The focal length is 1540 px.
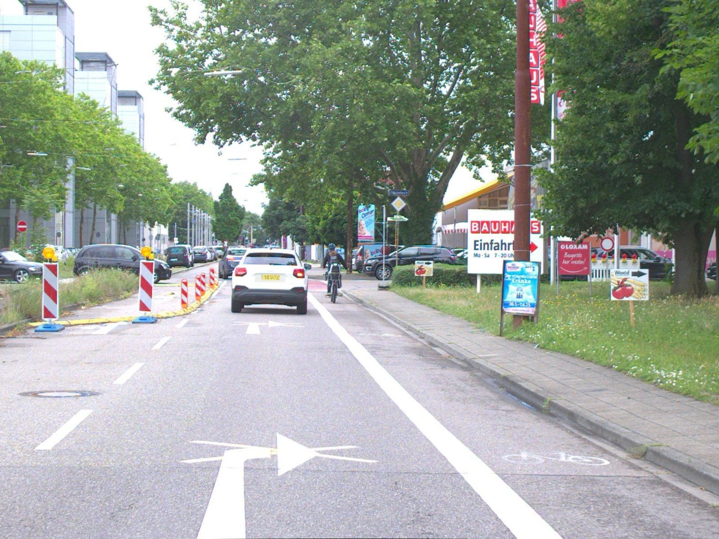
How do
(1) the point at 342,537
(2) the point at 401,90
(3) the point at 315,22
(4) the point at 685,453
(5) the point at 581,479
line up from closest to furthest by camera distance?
(1) the point at 342,537
(5) the point at 581,479
(4) the point at 685,453
(2) the point at 401,90
(3) the point at 315,22

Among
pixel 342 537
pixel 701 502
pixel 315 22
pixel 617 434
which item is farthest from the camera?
pixel 315 22

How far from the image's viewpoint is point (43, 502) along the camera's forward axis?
946cm

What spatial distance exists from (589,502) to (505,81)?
203 feet

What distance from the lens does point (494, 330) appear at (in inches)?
1122

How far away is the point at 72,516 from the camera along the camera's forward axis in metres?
8.96

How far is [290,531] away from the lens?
28.1 ft

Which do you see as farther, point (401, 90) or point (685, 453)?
point (401, 90)

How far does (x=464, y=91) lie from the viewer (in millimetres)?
75481

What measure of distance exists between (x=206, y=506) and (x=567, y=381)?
959cm

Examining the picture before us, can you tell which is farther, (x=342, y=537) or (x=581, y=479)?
(x=581, y=479)

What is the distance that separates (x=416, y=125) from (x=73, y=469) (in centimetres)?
5820

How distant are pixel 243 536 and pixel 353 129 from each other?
62251mm

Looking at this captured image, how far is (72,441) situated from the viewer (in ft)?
40.8

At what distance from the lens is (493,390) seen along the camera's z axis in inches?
725

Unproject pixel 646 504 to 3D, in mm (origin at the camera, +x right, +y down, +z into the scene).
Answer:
(1845, 1501, 9938)

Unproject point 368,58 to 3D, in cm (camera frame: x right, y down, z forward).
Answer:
(42, -1003, 7361)

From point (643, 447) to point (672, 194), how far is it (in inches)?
1170

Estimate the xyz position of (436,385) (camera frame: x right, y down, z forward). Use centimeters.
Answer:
(94, 140, 1870)

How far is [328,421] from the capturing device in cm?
1436

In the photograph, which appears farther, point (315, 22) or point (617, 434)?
point (315, 22)

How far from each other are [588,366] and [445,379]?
6.32 ft

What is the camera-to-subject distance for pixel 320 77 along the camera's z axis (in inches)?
2809
